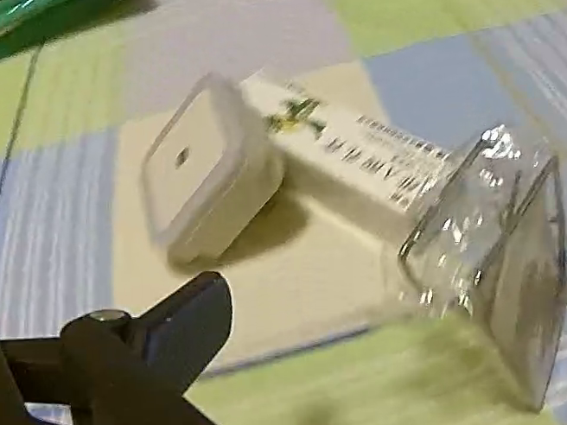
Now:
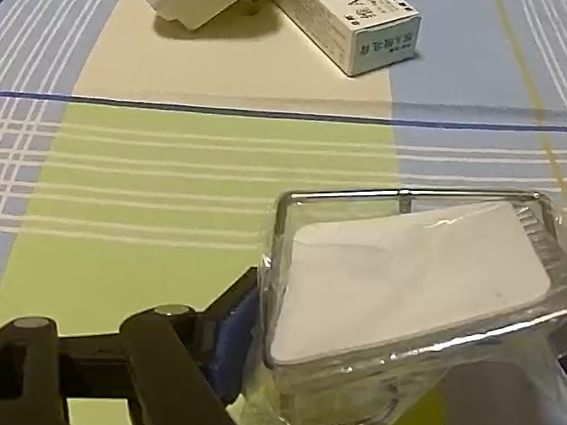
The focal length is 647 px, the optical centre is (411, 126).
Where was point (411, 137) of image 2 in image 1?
hidden
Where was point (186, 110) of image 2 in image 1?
[258, 365]
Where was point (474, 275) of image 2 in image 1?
out of view
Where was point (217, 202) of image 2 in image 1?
out of view
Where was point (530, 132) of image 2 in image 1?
out of view
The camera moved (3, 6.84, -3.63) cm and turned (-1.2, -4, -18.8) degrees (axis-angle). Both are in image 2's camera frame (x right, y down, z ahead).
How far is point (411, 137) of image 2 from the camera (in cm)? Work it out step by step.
In image 1: hidden, so can't triangulate
Estimated depth ≈ 26.8 cm
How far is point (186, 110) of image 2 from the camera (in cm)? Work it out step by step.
In image 1: (258, 365)
Lens distortion: too large to triangulate
Estimated depth ≈ 25.8 cm
